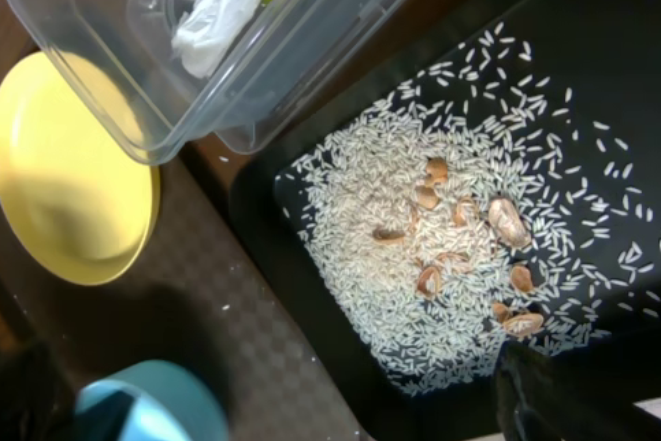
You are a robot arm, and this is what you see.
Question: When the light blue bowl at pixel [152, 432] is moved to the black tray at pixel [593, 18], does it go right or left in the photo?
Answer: Right.

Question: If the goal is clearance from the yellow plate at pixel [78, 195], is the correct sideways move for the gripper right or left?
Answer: Right.

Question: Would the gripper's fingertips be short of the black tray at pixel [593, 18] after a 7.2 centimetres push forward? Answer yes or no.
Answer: Yes.

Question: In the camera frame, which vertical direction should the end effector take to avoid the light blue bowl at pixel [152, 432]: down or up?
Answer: Up.

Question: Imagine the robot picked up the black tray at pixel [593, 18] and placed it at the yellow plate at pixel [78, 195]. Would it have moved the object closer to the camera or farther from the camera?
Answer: Farther.

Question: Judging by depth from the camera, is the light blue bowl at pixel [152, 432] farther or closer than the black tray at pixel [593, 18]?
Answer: Farther.

